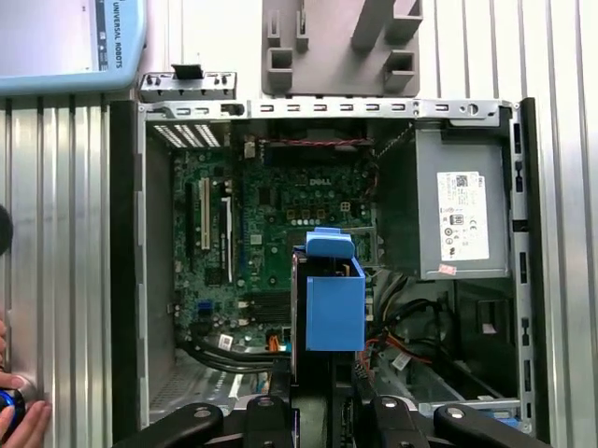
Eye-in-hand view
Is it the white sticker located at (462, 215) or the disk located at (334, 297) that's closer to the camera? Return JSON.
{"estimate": "disk"}

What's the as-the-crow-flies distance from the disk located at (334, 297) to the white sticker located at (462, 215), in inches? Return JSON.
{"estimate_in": 9.5}

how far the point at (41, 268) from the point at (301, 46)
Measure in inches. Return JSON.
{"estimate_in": 17.0}

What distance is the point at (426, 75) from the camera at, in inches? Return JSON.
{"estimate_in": 19.2}

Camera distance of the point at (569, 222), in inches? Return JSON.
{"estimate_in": 19.2}

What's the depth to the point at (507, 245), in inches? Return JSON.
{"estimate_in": 12.7}

